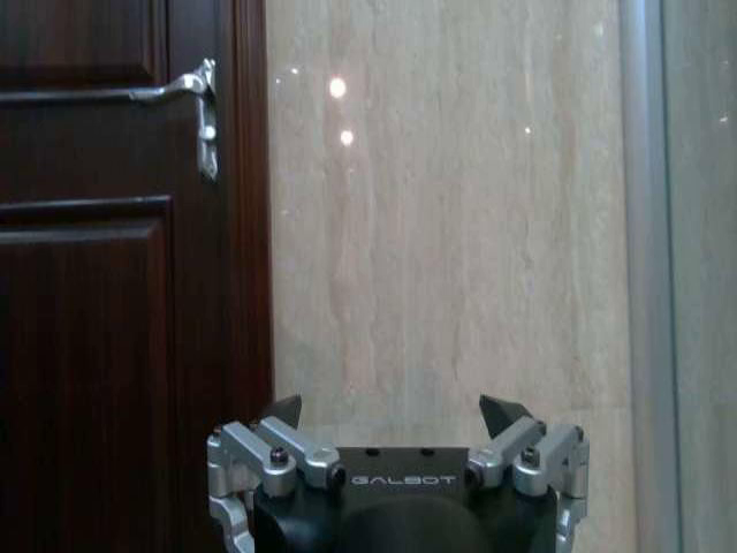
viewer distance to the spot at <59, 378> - 59.9 cm
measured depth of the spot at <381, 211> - 52.0 cm
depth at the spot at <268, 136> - 51.7 cm
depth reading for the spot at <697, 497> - 51.9 cm
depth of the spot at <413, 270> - 51.9 cm
